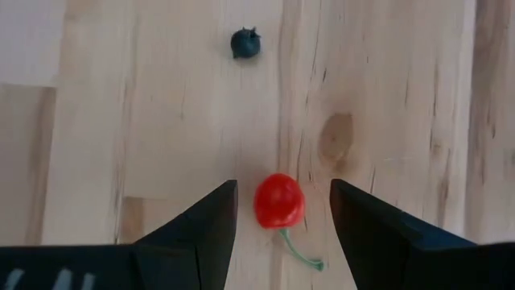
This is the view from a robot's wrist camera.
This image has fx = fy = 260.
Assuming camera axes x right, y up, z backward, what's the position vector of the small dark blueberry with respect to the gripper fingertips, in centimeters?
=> (-1.9, 6.9, -1.8)
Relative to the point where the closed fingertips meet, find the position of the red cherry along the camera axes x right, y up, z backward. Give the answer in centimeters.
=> (-0.4, -0.5, -0.3)
